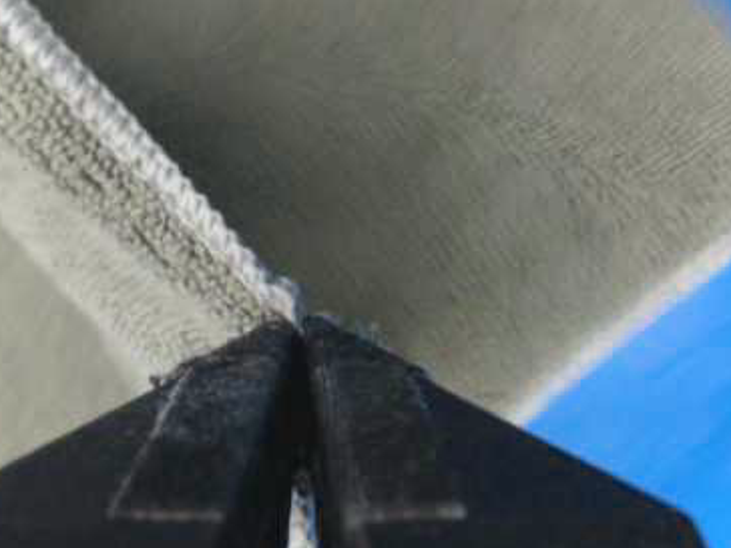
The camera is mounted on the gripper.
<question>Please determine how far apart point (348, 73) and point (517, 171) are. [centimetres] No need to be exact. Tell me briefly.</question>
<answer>Straight line: 4 cm.</answer>
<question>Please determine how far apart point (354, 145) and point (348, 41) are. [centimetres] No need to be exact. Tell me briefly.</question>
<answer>Straight line: 2 cm.</answer>
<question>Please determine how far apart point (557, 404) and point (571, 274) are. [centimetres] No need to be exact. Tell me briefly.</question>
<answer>Straight line: 3 cm.</answer>
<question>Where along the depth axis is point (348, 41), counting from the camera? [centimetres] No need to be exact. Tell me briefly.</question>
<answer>Estimated at 26 cm.</answer>
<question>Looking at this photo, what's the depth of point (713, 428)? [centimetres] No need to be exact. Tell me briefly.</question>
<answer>Roughly 27 cm from the viewpoint.</answer>
